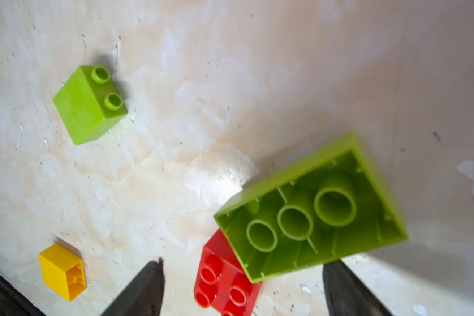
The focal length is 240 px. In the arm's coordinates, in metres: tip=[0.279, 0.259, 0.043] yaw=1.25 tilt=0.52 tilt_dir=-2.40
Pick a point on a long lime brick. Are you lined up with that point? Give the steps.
Long lime brick: pixel (311, 207)
Spot straight below the gripper: (250, 263)
Gap right in the image ≈ 0.022 m
Gap up in the image ≈ 0.028 m
Image right, in the arm's axes = (cos(yaw), sin(yaw)) = (cos(1.25), sin(1.25)) = (0.315, 0.949)
Image up, in the arm's axes = (-sin(yaw), cos(yaw)) = (-0.949, 0.315)
Move = gap right × image right + gap up × image up = 0.022 × (0.315, 0.949) + 0.028 × (-0.949, 0.315) = (-0.020, 0.030) m
New position = tip + move = (0.279, 0.259) + (-0.020, 0.030) = (0.259, 0.289) m
Length of the move = √((-0.020)² + 0.030²) = 0.036 m
Lined up (within 0.02 m)? 0.036 ≥ 0.02, so no
